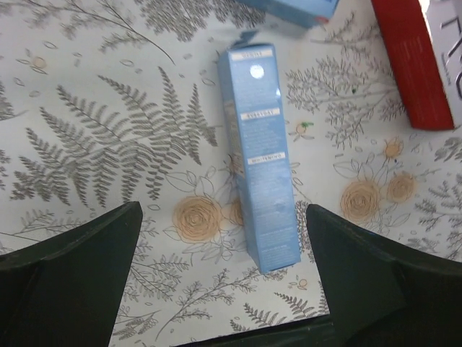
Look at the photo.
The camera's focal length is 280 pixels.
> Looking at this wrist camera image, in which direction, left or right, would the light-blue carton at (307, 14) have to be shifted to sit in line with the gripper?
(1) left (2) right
(1)
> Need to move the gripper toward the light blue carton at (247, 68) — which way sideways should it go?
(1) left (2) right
(2)
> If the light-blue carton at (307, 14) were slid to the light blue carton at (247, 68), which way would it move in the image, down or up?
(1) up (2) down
(2)
